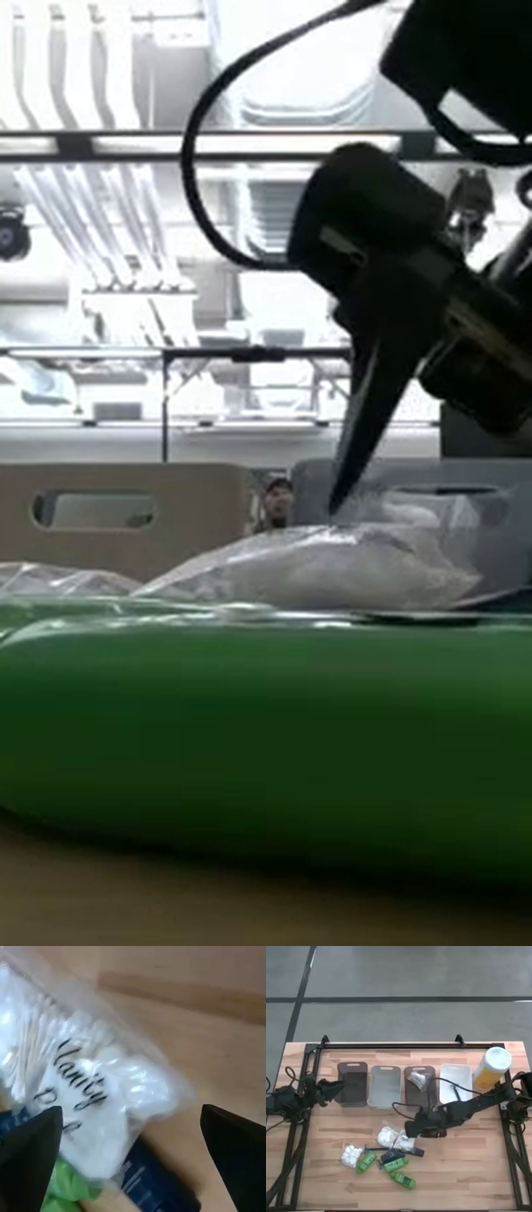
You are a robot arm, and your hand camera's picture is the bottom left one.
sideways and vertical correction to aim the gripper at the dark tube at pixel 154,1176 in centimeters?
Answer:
right: 1.3 cm, down: 4.7 cm
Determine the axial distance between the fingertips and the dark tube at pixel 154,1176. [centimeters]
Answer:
1.5 cm
